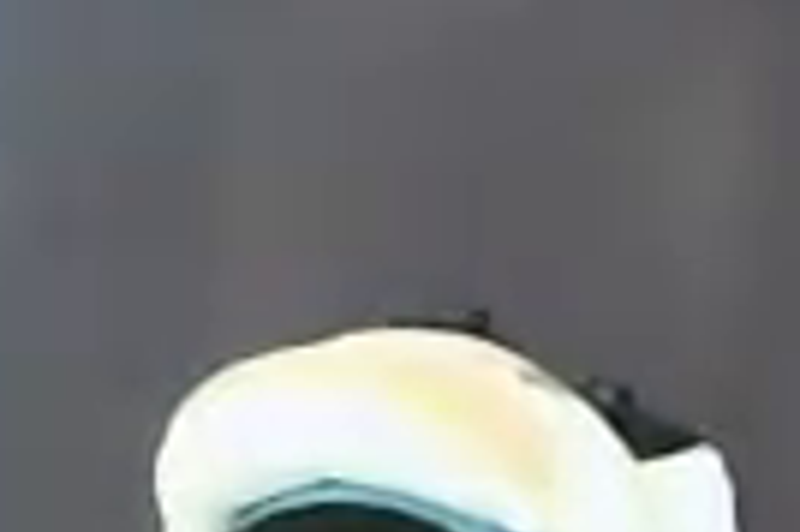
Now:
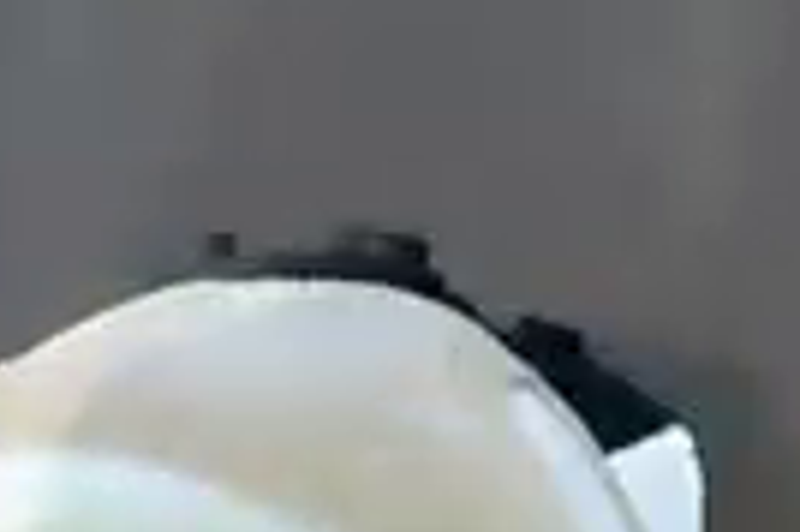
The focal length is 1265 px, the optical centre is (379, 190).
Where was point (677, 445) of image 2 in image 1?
[707, 462]
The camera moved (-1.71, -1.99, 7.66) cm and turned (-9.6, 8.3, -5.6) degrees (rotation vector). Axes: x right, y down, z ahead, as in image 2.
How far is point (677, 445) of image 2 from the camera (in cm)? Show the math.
In image 1: (707, 462)
Lens distortion: too large to triangulate
Depth by eye ≈ 17.6 cm
